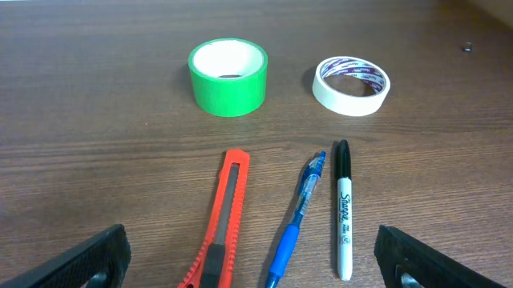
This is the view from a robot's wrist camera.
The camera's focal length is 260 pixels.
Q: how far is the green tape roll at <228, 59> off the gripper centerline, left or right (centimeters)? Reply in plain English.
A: 3.5 centimeters to the left, more or less.
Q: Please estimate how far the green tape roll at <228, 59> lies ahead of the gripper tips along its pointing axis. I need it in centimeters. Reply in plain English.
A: About 27.8 centimeters along the axis.
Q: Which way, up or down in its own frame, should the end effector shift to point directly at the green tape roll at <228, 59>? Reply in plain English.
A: It's up.
